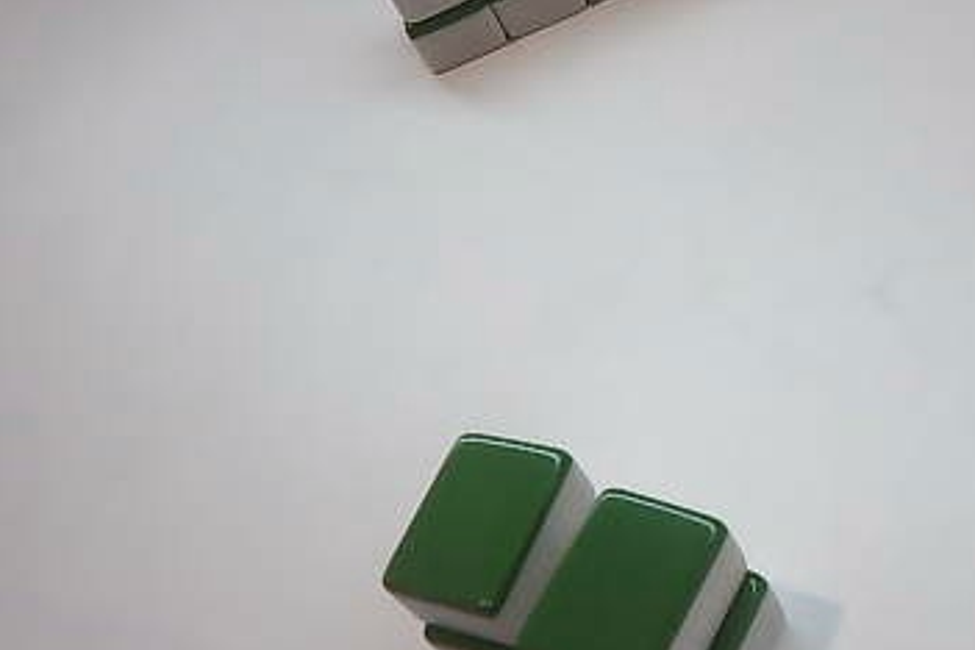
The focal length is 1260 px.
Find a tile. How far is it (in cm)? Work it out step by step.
Location: (620, 629)
Edge pixels: (560, 567), (709, 642)
Size in the image = √((709 − 560)² + (642 − 567)²) = 167 px
Physical size ≈ 3.6 cm
Depth = focal length × physical size / size in the image = 1260 × 3.6 / 167 = 27.2 cm
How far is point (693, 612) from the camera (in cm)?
25.9
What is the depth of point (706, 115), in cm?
41.5
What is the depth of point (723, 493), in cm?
32.5
